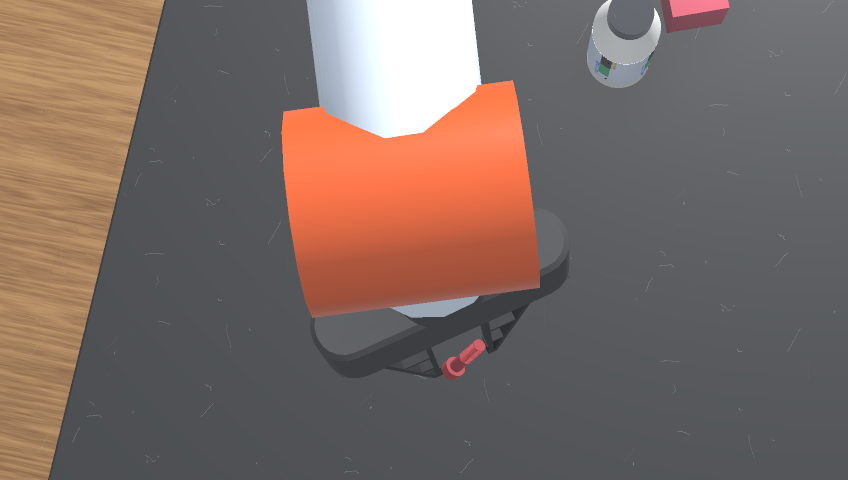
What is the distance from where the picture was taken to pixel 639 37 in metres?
1.022

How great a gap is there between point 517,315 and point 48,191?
51.59 inches

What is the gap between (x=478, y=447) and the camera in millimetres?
1090

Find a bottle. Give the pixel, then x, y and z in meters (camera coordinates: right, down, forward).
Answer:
(623,41), at (0.132, -0.131, 1.028)

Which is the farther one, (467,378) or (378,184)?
(467,378)

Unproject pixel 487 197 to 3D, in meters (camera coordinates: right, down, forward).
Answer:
(0.024, -0.016, 0.581)

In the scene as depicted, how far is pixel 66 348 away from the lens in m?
2.007

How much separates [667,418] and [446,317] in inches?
16.14

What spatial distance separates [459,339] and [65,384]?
1.028m

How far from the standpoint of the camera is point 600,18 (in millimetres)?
1040

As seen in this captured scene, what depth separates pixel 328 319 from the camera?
74.7 centimetres

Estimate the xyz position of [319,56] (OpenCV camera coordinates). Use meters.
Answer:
(-0.041, -0.071, 0.604)

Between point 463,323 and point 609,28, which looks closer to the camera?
point 463,323

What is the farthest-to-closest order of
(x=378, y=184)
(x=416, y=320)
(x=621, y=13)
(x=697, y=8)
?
(x=697, y=8), (x=621, y=13), (x=416, y=320), (x=378, y=184)

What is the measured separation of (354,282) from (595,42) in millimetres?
503

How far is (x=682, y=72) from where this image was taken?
1121 millimetres

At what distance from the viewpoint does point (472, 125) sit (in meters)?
0.589

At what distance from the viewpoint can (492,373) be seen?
3.598 feet
